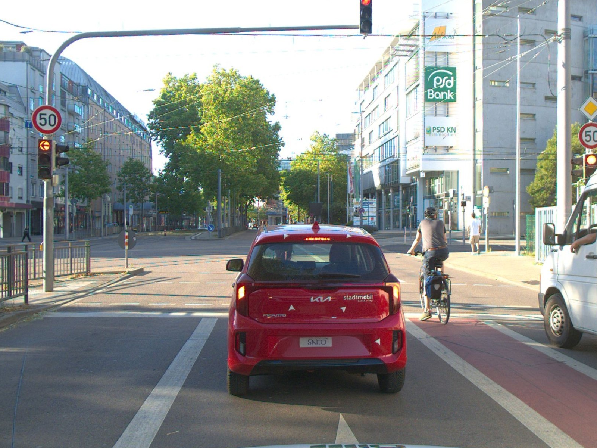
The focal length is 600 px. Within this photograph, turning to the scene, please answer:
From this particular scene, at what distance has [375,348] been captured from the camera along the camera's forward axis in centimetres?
505

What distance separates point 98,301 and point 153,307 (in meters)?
1.45

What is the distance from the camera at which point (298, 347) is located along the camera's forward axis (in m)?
4.94

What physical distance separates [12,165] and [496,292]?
7148 cm

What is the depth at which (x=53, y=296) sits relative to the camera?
12.3 m

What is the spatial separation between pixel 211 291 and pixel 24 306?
155 inches

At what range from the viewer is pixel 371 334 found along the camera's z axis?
16.7ft

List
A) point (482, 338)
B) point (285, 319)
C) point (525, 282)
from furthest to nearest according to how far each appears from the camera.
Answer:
point (525, 282) > point (482, 338) > point (285, 319)

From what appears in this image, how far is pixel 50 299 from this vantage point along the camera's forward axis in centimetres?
1192

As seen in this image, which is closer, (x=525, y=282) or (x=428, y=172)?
(x=525, y=282)

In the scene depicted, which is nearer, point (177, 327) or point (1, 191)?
point (177, 327)

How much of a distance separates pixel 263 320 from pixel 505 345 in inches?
158

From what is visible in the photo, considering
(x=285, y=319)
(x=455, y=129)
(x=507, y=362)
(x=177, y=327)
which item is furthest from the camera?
(x=455, y=129)

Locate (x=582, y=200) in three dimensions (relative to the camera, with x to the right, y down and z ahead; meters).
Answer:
(3.58, -0.28, 7.44)

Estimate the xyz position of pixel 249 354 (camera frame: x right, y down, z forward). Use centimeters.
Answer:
(-40, 101, 497)

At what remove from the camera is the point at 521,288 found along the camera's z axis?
1488cm

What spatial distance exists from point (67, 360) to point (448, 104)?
64.0 metres

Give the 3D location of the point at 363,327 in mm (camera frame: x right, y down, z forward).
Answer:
(545, 831, 5063)

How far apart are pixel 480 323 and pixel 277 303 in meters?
5.32

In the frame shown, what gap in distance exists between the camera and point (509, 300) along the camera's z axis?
40.3 ft

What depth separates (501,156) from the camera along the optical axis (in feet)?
202

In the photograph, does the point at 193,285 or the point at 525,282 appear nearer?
the point at 193,285

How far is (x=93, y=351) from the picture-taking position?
723cm
